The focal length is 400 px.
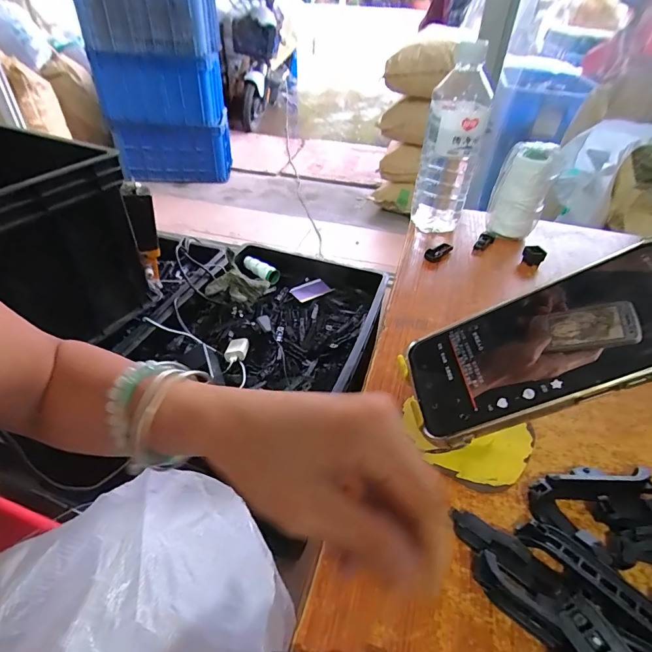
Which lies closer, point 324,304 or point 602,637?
point 602,637

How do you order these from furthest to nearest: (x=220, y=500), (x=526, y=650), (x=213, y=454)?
(x=220, y=500) → (x=526, y=650) → (x=213, y=454)

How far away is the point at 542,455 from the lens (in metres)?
0.288

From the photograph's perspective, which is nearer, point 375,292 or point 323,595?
point 323,595

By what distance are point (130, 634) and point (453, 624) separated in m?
0.251

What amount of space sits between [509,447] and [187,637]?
298mm

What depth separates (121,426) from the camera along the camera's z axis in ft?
0.753

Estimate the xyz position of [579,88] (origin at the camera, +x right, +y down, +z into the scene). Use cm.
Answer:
(108.5, -101.5, 170.4)

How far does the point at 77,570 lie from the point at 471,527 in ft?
0.888

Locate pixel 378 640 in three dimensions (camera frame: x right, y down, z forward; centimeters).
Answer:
(2.6, 15.8, 20.0)

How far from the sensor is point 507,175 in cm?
51.3

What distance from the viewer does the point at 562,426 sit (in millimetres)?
309

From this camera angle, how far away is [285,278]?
108.9 centimetres

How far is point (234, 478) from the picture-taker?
0.165 metres

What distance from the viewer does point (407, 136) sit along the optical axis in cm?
198.4

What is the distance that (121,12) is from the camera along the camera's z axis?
178.4cm

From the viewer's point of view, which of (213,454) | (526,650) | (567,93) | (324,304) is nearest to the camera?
(213,454)

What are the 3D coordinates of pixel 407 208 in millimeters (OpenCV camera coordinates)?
(383, -555, 1877)

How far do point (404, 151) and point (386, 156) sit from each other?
9.8 centimetres

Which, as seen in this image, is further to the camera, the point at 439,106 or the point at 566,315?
the point at 439,106

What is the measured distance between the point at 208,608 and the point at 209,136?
2197 millimetres

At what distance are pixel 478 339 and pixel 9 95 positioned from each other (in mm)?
2034

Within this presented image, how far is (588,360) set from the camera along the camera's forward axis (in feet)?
0.706
